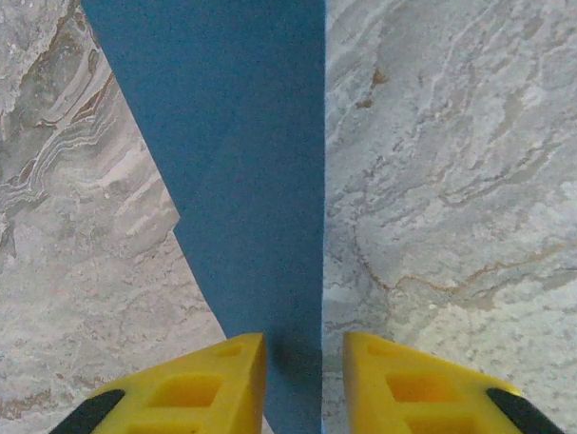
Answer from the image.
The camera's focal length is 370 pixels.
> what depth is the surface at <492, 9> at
9.0cm.
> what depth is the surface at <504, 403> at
5.9cm.
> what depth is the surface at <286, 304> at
11.2cm.
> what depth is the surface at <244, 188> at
11.9cm.
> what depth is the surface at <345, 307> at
11.0cm.
